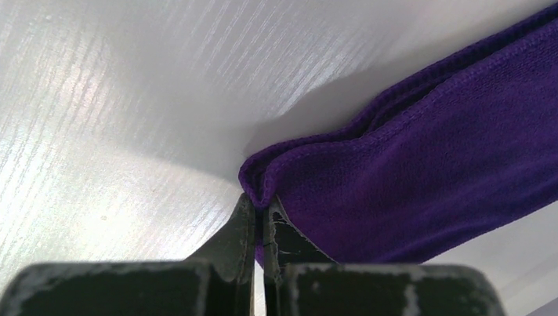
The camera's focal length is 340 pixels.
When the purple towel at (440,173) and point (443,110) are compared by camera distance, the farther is the purple towel at (440,173).
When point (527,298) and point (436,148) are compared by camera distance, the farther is point (527,298).
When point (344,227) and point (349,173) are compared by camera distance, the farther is point (344,227).
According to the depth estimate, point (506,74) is 15.3 centimetres from the camera.
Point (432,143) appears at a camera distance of 16.8 centimetres.
